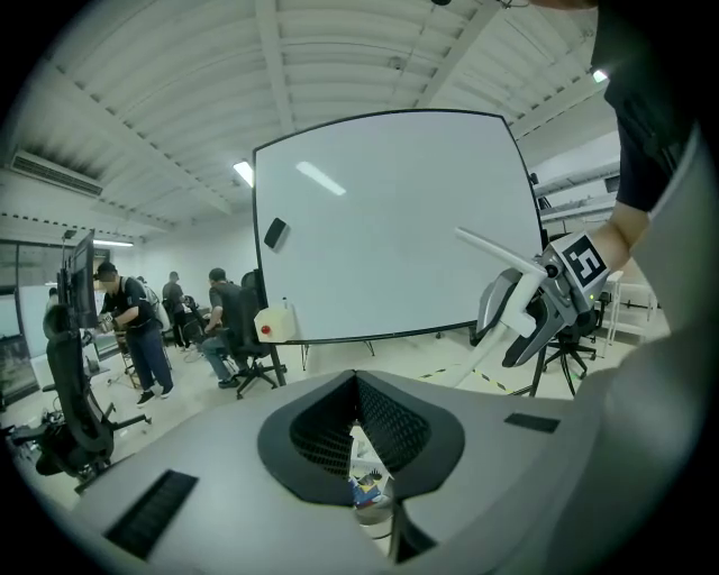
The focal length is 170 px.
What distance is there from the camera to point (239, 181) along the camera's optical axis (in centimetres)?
227.3

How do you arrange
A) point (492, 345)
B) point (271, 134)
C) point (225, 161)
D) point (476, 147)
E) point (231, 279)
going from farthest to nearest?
point (231, 279) → point (225, 161) → point (271, 134) → point (476, 147) → point (492, 345)

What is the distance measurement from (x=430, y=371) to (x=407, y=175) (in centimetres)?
168.5

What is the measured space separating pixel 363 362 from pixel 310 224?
1767 mm

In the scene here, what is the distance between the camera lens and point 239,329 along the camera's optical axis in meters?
1.366

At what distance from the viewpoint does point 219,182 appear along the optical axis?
2122mm

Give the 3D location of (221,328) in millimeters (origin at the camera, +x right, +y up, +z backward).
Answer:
(-1236, -453, -1336)

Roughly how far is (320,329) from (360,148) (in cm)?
70.4

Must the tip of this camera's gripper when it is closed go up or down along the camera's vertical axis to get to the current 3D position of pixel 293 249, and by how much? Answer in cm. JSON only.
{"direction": "up", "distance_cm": 16.8}

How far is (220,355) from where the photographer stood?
4.874ft

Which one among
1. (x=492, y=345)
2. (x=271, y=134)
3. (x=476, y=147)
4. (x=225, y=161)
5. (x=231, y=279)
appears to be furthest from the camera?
(x=231, y=279)

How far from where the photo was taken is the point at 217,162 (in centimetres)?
168.2

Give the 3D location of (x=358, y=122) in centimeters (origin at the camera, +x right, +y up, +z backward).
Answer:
(2.4, 63.6, -53.5)

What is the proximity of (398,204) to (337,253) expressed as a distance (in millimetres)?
270

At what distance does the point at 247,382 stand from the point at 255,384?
143 mm

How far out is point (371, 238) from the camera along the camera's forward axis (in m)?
0.568

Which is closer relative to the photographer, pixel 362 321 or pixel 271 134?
pixel 362 321

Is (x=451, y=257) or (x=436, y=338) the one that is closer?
(x=451, y=257)

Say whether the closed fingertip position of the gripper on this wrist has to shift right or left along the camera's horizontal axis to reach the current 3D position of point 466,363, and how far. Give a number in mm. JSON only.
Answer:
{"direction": "right", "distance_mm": 120}

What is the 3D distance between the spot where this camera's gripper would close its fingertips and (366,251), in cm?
49.0

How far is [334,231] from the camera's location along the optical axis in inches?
22.93

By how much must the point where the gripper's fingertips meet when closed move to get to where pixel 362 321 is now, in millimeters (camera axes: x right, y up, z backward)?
(25, -94, -486)

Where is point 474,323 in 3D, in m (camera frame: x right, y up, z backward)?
(0.451, -0.161, -0.541)

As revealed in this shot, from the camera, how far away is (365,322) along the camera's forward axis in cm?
59.5

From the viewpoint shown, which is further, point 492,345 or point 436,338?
point 436,338

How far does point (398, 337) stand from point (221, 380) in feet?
6.916

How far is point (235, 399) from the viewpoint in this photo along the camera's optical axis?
1.284 metres
